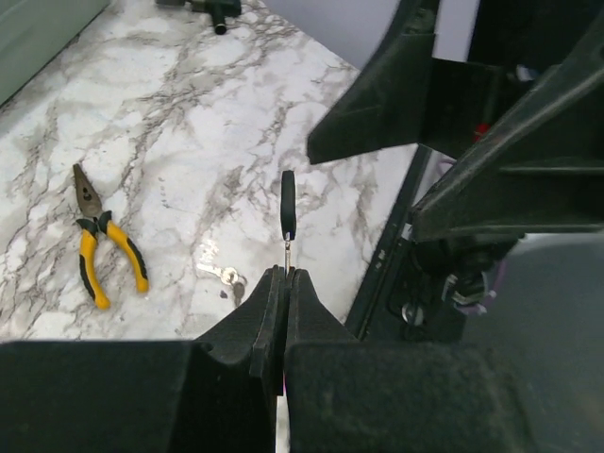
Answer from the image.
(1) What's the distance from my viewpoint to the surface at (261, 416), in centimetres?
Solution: That's 6.4 centimetres.
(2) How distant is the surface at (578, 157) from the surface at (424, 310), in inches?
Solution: About 14.7 inches, straight-line.
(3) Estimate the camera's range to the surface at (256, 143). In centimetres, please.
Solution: The surface at (256, 143) sits about 50.0 centimetres away.
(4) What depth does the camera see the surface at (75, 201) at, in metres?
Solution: About 0.392 metres.
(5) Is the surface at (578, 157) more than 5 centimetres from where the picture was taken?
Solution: yes
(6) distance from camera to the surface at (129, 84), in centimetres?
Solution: It's roughly 46.9 centimetres from the lens.
